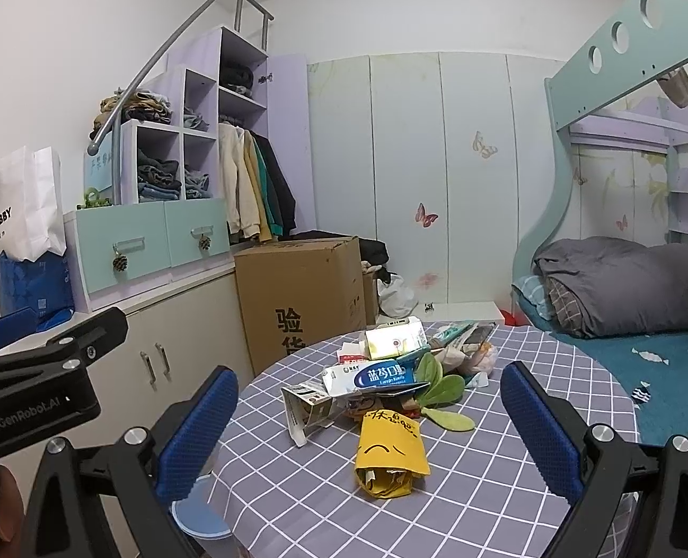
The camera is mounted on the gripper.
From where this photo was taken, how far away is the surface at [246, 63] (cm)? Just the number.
161

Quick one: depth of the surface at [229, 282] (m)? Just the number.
1.26

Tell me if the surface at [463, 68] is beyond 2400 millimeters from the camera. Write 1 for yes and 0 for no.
0

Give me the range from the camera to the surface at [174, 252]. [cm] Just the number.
107

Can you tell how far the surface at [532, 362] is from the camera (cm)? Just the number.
45

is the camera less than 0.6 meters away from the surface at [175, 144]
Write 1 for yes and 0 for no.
0

